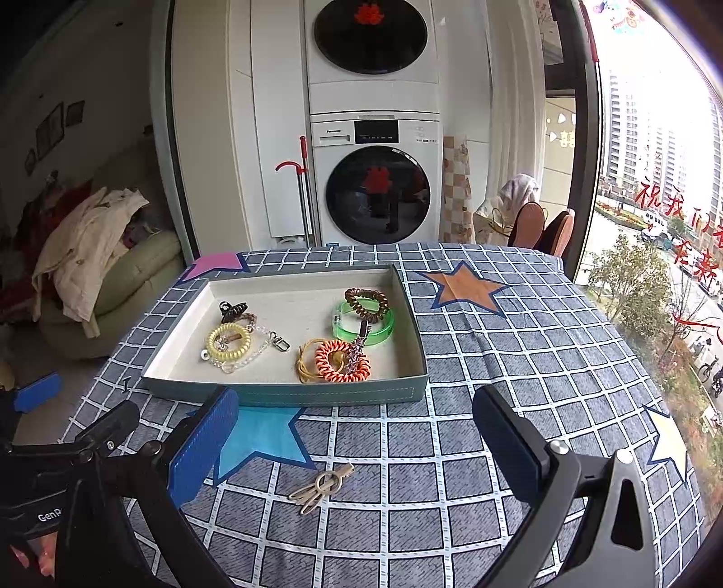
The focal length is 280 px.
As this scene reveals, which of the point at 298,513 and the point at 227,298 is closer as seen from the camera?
the point at 298,513

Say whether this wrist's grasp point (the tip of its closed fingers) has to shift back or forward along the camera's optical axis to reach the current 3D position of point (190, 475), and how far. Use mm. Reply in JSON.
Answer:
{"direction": "back", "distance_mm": 68}

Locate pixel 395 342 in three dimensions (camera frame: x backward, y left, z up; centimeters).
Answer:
(-30.3, -4.6, -3.7)

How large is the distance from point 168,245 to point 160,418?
1034 mm

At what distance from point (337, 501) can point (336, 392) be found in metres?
0.090

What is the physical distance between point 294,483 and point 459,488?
125mm

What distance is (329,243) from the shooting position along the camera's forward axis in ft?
4.461

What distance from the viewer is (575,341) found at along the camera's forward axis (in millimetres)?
276

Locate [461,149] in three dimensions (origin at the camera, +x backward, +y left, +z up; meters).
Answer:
(-1.131, -0.527, 0.785)

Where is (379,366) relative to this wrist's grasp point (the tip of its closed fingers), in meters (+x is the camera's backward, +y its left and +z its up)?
(-0.148, -0.025, -0.021)

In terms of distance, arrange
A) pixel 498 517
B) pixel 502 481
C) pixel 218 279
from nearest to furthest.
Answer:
pixel 498 517 < pixel 502 481 < pixel 218 279

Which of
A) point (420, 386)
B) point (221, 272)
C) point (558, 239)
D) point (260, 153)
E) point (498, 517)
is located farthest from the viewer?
point (260, 153)

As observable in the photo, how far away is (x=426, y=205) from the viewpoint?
1.241 m

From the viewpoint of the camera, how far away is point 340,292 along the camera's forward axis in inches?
15.43

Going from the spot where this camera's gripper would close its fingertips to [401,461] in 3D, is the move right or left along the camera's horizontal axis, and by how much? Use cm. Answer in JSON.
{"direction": "right", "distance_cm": 3.6}

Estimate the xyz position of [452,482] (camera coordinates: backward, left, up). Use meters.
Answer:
(-0.171, -0.074, -0.131)

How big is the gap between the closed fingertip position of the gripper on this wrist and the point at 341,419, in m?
0.115

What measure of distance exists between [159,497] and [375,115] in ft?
4.317

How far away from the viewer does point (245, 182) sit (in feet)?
3.222

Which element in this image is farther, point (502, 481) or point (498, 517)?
point (502, 481)

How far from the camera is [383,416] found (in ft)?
0.745

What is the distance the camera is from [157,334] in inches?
13.42

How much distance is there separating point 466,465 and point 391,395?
8.9cm

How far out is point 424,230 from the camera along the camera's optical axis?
1320mm

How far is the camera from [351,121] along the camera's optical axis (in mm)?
1019

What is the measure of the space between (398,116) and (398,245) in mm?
874
